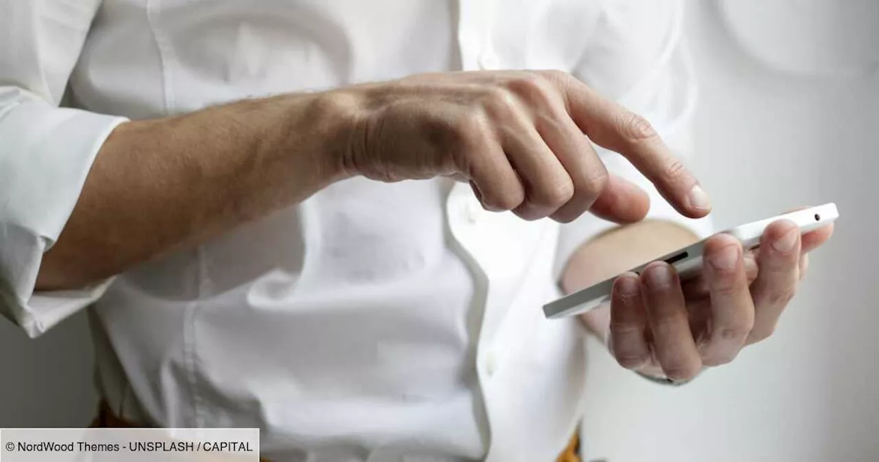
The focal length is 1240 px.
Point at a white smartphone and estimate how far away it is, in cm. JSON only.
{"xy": [688, 258], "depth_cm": 56.0}
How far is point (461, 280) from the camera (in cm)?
66.5
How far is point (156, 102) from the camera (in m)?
0.625
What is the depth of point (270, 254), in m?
0.643
